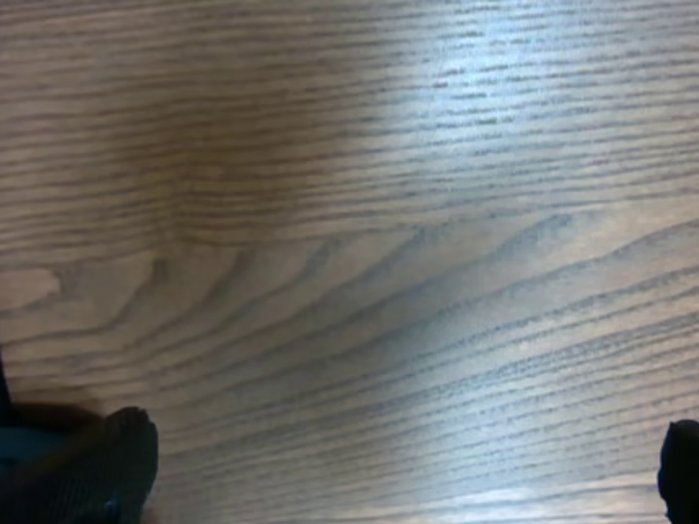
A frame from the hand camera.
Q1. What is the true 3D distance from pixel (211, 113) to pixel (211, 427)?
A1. about 12.1 centimeters

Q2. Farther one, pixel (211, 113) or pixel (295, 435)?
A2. pixel (295, 435)

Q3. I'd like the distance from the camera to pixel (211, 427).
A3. about 21.9 centimeters

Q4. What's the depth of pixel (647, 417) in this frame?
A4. about 20.8 centimeters

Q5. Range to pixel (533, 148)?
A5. about 17.9 centimeters

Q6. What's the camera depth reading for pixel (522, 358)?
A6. about 20.3 centimeters

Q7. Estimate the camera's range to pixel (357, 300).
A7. about 19.9 centimeters

